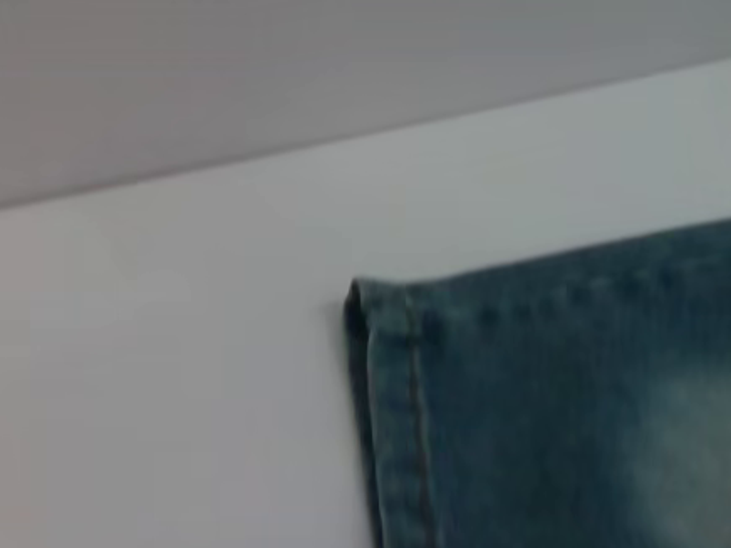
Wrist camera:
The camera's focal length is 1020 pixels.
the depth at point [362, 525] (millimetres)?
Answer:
316 mm
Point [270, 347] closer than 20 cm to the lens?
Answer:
No
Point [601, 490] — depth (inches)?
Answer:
12.5 in
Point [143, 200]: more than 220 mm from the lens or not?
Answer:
Yes
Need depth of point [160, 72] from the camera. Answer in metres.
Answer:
0.387 m
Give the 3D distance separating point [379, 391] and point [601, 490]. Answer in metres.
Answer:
0.077 m
